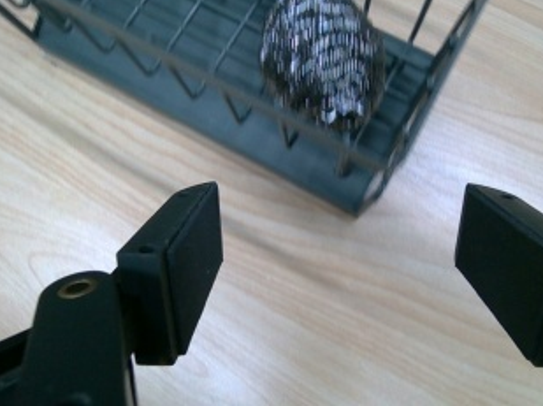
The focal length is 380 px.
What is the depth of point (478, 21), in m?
0.25
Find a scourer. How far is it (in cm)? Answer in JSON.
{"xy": [324, 55], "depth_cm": 15.1}
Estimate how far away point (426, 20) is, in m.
0.25
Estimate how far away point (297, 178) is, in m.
0.21
